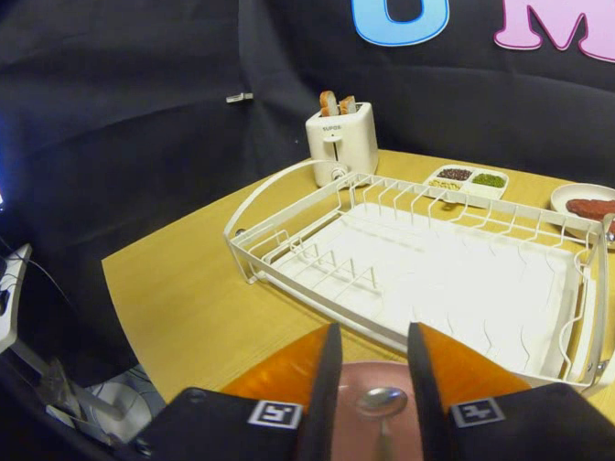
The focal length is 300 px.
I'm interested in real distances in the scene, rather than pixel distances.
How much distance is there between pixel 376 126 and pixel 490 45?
1.358ft

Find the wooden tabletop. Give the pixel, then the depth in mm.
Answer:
[178,305], 406 mm

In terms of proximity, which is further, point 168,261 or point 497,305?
point 168,261

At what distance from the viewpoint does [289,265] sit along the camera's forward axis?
0.425 m

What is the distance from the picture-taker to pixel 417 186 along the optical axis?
394 mm

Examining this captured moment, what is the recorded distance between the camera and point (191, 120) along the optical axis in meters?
0.849

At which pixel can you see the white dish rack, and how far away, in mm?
[426,277], 334 mm

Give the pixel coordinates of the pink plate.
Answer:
(352,433)

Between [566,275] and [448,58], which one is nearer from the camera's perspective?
[566,275]

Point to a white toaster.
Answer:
(340, 140)

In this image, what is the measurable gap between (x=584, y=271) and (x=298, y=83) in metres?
0.945

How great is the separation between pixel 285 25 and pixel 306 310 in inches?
37.77

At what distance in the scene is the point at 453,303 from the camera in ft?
0.935

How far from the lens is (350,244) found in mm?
436

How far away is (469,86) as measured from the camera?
55.3 cm

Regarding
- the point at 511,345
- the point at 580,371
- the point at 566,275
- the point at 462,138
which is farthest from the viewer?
the point at 462,138

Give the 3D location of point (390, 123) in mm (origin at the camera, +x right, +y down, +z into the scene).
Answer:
(218, -340, 752)

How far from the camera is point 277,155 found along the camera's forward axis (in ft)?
3.350

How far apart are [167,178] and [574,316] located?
1023 millimetres

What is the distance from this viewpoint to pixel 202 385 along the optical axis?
0.868 ft

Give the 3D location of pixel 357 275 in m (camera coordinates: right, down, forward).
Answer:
(0.061, 0.066, 0.372)
